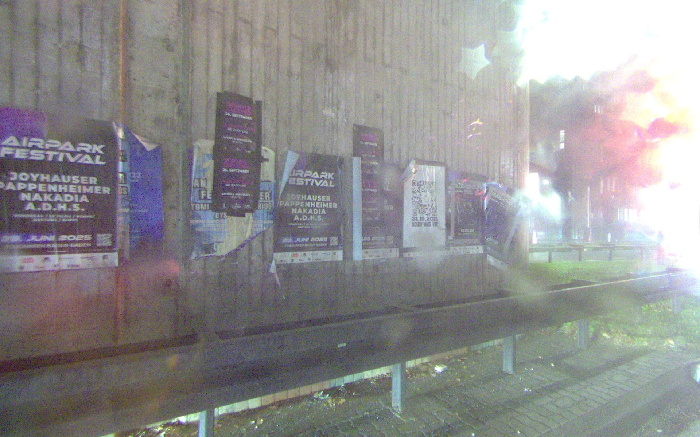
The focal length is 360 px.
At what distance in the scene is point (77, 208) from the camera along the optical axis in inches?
80.9

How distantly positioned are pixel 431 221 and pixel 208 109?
218 centimetres

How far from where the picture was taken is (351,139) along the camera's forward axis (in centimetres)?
303

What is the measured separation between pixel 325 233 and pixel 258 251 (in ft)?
1.81

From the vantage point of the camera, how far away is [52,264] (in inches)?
78.0

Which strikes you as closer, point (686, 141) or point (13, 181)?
point (13, 181)

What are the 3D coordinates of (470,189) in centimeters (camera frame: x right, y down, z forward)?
(126, -33, 387)

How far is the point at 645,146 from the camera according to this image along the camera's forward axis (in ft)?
175

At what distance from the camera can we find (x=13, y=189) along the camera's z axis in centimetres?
191

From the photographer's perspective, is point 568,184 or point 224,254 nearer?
point 224,254

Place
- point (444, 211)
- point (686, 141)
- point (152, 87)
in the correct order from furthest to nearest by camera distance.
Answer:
point (686, 141)
point (444, 211)
point (152, 87)

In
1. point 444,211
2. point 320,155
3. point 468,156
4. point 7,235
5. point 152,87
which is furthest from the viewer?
point 468,156

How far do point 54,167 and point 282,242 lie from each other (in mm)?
1418

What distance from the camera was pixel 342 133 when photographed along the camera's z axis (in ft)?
9.90

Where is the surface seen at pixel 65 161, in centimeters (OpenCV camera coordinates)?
(-164, -33, 205)

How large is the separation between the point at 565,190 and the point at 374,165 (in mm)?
46967

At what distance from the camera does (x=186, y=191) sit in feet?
7.85

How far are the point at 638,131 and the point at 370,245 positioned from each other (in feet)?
213

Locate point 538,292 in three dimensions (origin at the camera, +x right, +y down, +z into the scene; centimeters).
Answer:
(363, 134, 701)

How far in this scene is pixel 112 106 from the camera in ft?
7.11

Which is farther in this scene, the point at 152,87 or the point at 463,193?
the point at 463,193

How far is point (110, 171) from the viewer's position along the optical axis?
217cm

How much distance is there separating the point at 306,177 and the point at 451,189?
1642mm
